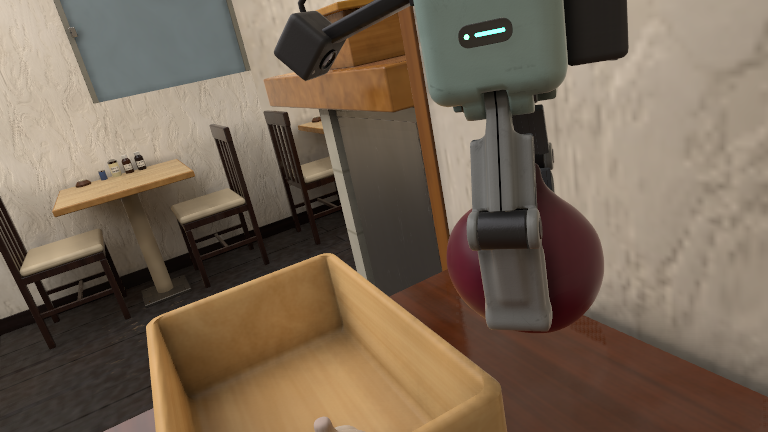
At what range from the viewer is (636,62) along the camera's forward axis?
1.063 ft

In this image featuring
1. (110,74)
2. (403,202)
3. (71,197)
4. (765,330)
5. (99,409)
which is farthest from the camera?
(110,74)

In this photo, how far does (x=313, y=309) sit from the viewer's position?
0.44 meters

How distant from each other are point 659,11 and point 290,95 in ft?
4.28

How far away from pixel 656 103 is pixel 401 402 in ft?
0.88

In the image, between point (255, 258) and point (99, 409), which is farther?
point (255, 258)

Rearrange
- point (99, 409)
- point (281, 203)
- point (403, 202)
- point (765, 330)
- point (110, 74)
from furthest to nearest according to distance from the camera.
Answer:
point (281, 203)
point (110, 74)
point (99, 409)
point (403, 202)
point (765, 330)

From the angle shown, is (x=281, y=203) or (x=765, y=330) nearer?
(x=765, y=330)

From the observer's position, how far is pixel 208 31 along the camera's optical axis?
306.2 centimetres

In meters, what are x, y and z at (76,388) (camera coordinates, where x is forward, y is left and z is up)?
(2.142, 1.338, -0.750)

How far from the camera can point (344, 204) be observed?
5.099 ft

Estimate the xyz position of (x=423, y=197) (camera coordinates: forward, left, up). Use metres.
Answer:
(1.158, -0.093, 0.044)

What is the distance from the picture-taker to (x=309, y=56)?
23.0cm

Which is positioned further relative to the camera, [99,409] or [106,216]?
[106,216]

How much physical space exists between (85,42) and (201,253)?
4.614ft

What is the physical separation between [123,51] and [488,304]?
323.4cm

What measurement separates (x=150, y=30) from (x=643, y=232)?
3.19m

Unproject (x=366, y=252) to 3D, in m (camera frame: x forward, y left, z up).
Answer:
(1.581, 0.056, -0.117)

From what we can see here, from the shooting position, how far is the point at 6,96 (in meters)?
2.62

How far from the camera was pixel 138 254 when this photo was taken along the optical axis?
3.10 meters

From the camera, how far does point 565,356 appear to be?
0.38 meters

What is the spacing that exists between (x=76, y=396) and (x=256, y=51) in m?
2.20

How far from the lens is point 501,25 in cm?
17.1
